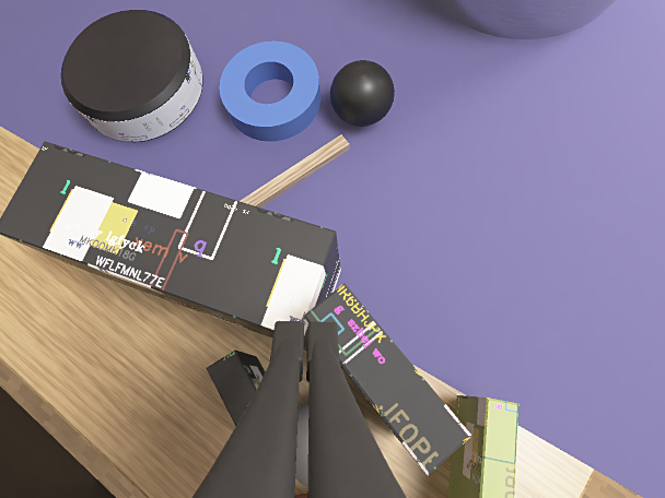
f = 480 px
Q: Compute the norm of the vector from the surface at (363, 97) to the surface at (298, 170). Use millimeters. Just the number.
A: 59
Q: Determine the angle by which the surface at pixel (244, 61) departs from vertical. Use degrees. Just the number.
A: 90
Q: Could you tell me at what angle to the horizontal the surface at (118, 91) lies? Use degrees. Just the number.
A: 0
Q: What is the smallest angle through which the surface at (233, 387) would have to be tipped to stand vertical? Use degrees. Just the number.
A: 90
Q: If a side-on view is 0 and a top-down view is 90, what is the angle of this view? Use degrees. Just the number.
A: 74
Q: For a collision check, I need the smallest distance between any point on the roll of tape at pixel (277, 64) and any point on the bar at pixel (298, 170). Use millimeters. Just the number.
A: 21
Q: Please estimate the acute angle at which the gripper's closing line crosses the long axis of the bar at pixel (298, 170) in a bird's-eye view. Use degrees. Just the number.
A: 36
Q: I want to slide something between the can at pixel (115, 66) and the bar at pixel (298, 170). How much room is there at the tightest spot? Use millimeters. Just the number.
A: 72
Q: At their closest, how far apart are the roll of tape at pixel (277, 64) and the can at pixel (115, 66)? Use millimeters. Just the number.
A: 17
